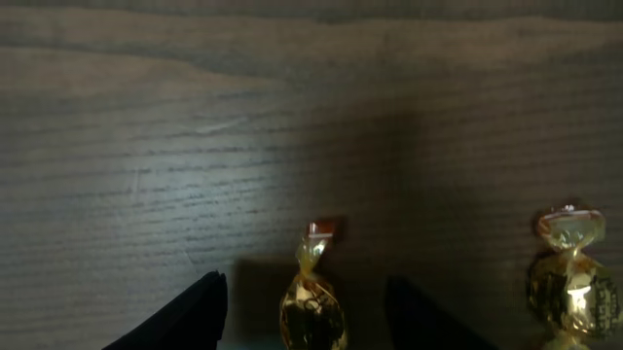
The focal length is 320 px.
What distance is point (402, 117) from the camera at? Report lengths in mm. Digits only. 109
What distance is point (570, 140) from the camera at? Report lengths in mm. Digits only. 110
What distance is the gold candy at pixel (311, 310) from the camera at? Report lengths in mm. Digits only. 98
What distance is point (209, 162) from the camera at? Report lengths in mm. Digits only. 108
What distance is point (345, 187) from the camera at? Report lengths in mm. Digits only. 109
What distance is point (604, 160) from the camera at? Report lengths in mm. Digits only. 110
